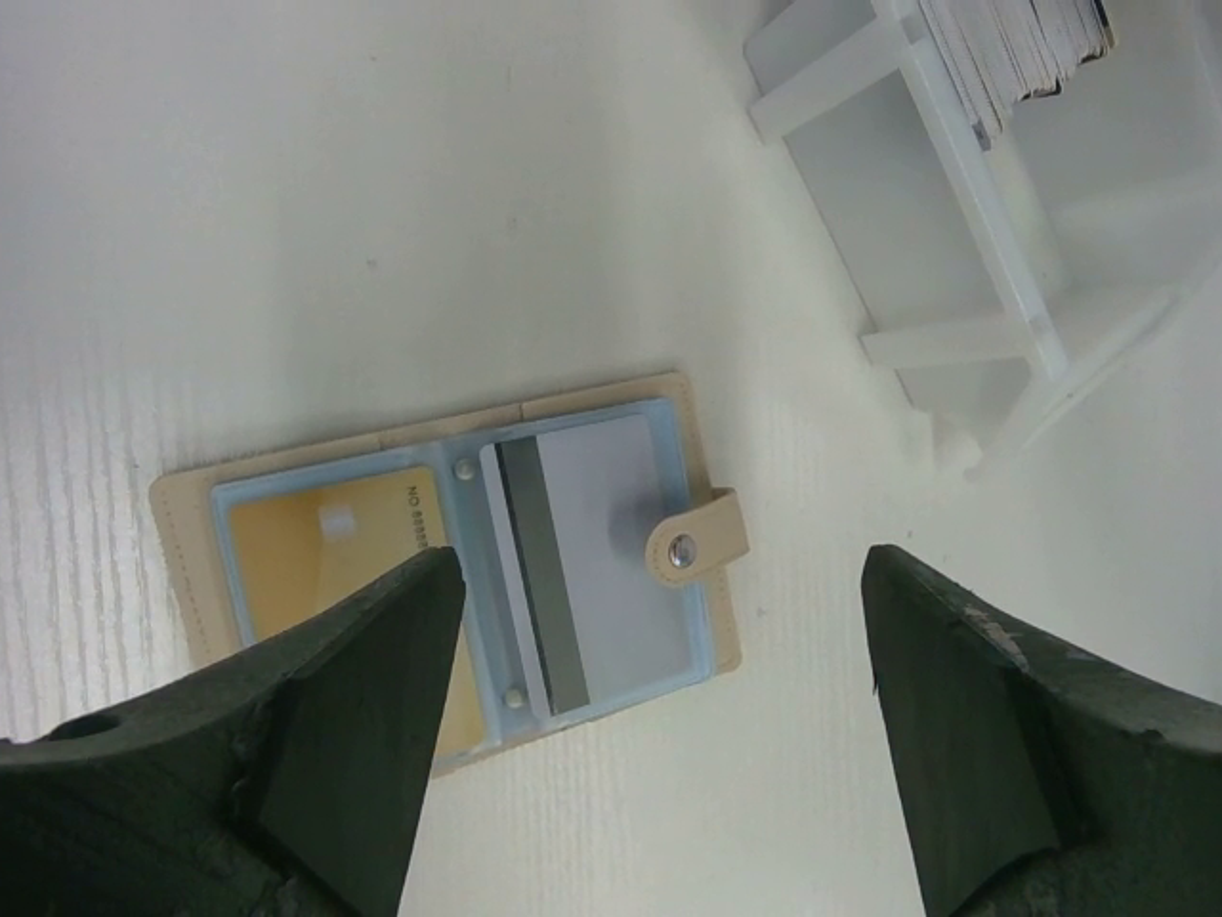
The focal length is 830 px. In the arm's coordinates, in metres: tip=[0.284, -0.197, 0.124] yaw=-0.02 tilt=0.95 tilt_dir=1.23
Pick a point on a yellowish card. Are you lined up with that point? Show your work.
Yellowish card: pixel (323, 535)
Where the gripper would land if lowered vertically: (520, 523)
Gap right in the image ≈ -0.054 m
Gap up in the image ≈ -0.001 m
Image right, in the arm's axes = (cos(yaw), sin(yaw)) = (cos(-0.02), sin(-0.02)) = (1.000, -0.020)
Image up, in the arm's axes = (-sin(yaw), cos(yaw)) = (0.020, 1.000)
Move = gap right × image right + gap up × image up = -0.054 × (1.000, -0.020) + (-0.001) × (0.020, 1.000) = (-0.054, 0.000) m
Target = tip + move = (0.284, -0.197) + (-0.054, 0.000) = (0.230, -0.197) m
Distance to move = √((-0.054)² + 0.000²) = 0.054 m
Lined up (within 0.02 m)? 0.054 ≥ 0.02, so no
